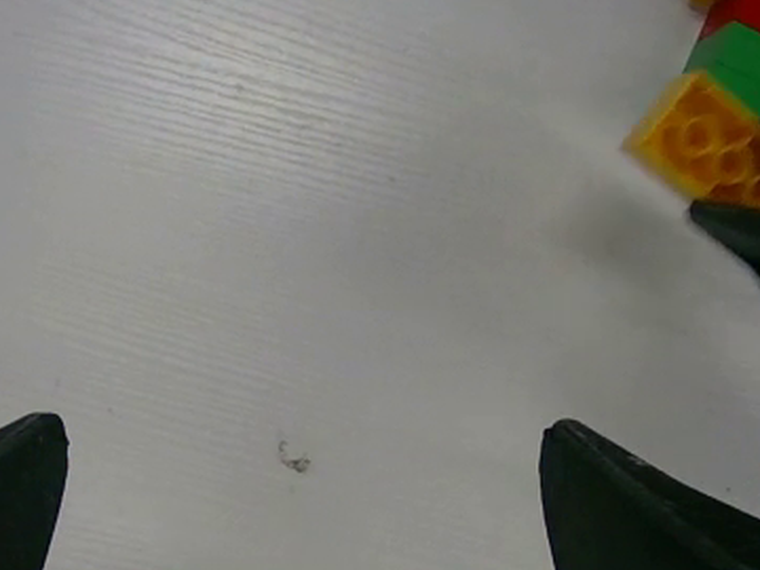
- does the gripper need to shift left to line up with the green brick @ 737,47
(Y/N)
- N
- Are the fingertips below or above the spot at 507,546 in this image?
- above
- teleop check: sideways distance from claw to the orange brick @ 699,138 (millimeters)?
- 135 mm to the right
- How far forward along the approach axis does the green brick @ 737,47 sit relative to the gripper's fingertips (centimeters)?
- approximately 22.7 cm
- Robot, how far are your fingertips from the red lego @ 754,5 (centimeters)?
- approximately 30.6 cm
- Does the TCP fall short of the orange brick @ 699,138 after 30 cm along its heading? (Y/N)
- N
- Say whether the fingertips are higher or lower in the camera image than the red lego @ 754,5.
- lower
